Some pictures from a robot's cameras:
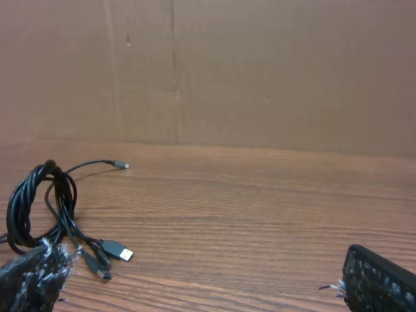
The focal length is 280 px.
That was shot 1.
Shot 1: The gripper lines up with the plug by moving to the left.
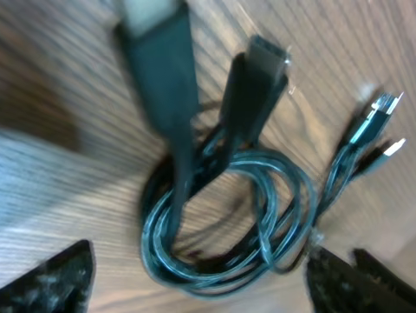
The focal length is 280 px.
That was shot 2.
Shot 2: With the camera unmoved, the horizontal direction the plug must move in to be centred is left.
